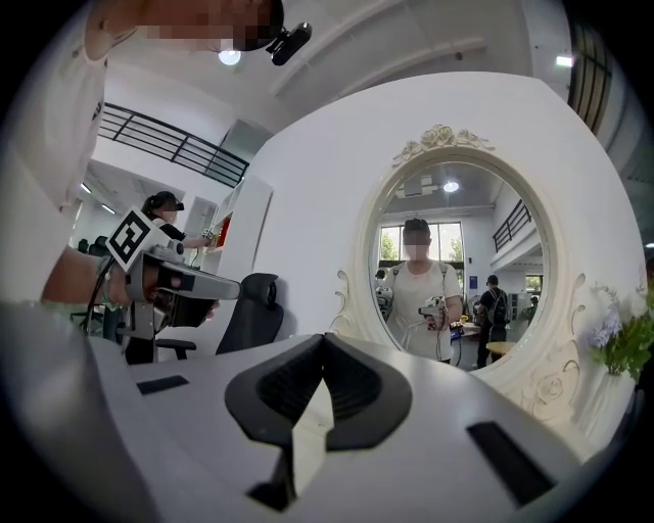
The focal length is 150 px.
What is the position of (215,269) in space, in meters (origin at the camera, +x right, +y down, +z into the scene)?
(-1.156, 0.118, 1.380)

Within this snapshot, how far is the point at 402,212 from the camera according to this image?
41.0cm

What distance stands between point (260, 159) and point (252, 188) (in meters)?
1.801

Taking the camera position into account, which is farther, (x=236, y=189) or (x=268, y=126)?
(x=268, y=126)

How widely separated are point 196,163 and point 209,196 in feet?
3.081

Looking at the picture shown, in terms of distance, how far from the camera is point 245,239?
1092mm

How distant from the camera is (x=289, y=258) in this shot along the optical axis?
0.819 metres

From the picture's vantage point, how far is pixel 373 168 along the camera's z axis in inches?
20.08

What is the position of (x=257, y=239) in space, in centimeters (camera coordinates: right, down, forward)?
(-56.5, -14.6, 116.7)

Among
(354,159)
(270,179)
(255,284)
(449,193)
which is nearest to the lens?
(449,193)

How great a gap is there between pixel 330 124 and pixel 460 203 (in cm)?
104.2

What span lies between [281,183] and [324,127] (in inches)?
22.24

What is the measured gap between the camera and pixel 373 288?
394 mm

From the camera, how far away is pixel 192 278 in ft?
0.484

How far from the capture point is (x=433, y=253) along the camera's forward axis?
0.342 meters

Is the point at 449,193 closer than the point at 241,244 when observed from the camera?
Yes

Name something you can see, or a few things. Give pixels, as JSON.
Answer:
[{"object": "mirror", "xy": [450, 267]}]

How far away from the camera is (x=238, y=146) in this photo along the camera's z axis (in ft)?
10.718
